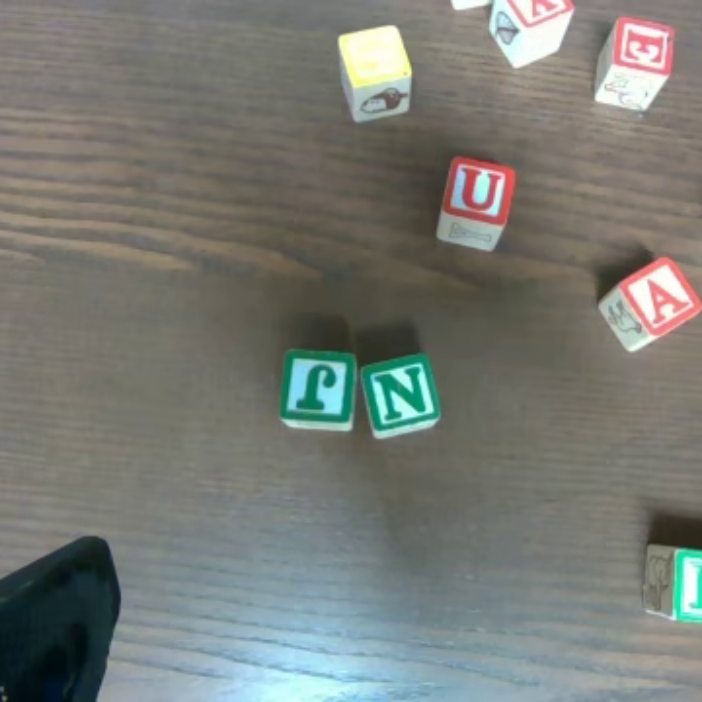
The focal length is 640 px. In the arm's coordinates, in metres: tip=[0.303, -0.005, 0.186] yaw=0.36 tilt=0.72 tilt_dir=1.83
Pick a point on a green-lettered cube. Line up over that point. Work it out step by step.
Green-lettered cube: pixel (316, 383)
Spot straight below the gripper: (381, 540)
Offset right in the picture ≈ -0.030 m
Offset up in the picture ≈ 0.063 m
Picture right, in the arm's axes = (cos(yaw), sin(yaw)) = (cos(0.36), sin(0.36)) = (0.936, 0.352)
Picture up, in the arm's axes = (-sin(yaw), cos(yaw)) = (-0.352, 0.936)
Move = offset right × picture right + offset up × picture up = -0.030 × (0.936, 0.352) + 0.063 × (-0.352, 0.936) = (-0.050, 0.048) m
New position = tip + move = (0.303, -0.005) + (-0.050, 0.048) = (0.253, 0.043) m
Length of the move = √((-0.050)² + 0.048²) = 0.069 m
Already lined up (within 0.02 m)? 0.069 ≥ 0.02, so no
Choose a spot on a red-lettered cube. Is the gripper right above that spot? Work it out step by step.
Red-lettered cube: pixel (650, 303)
Spot straight below the gripper: (381, 540)
Offset right in the picture ≈ 0.117 m
Offset up in the picture ≈ 0.104 m
Picture right, in the arm's axes = (cos(yaw), sin(yaw)) = (cos(0.36), sin(0.36)) = (0.936, 0.352)
Picture up, in the arm's axes = (-sin(yaw), cos(yaw)) = (-0.352, 0.936)
Move = offset right × picture right + offset up × picture up = 0.117 × (0.936, 0.352) + 0.104 × (-0.352, 0.936) = (0.073, 0.139) m
New position = tip + move = (0.303, -0.005) + (0.073, 0.139) = (0.376, 0.134) m
Length of the move = √(0.073² + 0.139²) = 0.157 m
Lined up (within 0.02 m)? 0.157 ≥ 0.02, so no
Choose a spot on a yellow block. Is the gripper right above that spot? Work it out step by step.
Yellow block: pixel (373, 51)
Spot straight below the gripper: (381, 540)
Offset right in the picture ≈ -0.010 m
Offset up in the picture ≈ 0.225 m
Picture right, in the arm's axes = (cos(yaw), sin(yaw)) = (cos(0.36), sin(0.36)) = (0.936, 0.352)
Picture up, in the arm's axes = (-sin(yaw), cos(yaw)) = (-0.352, 0.936)
Move = offset right × picture right + offset up × picture up = -0.010 × (0.936, 0.352) + 0.225 × (-0.352, 0.936) = (-0.089, 0.207) m
New position = tip + move = (0.303, -0.005) + (-0.089, 0.207) = (0.214, 0.202) m
Length of the move = √((-0.089)² + 0.207²) = 0.225 m
Lined up (within 0.02 m)? 0.225 ≥ 0.02, so no
